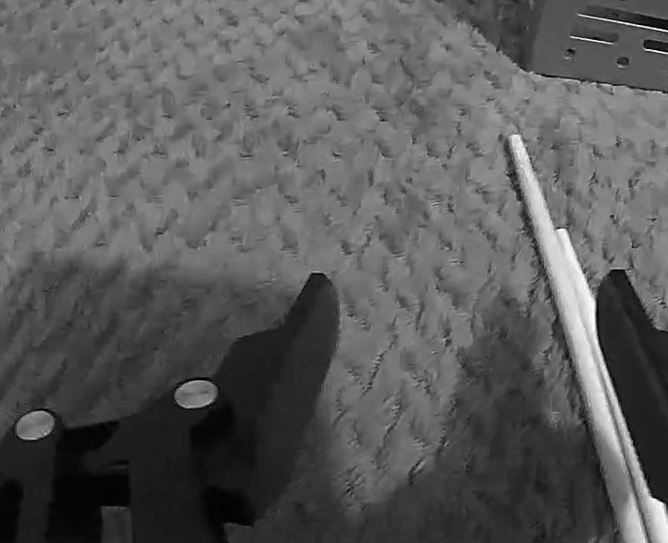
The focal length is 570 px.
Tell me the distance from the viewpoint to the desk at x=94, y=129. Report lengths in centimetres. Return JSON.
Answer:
{"result_cm": 20}
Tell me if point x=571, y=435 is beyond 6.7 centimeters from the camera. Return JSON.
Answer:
{"result": true}
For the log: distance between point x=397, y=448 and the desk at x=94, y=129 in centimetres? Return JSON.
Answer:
{"result_cm": 15}
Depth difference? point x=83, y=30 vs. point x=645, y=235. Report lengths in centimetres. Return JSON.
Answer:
{"result_cm": 6}
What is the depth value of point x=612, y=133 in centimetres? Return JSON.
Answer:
{"result_cm": 19}
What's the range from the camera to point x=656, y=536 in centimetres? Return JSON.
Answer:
{"result_cm": 12}
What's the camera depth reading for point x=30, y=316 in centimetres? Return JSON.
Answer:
{"result_cm": 16}
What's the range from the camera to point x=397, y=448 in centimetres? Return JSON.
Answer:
{"result_cm": 14}
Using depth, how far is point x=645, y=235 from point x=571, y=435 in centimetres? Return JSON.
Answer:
{"result_cm": 7}
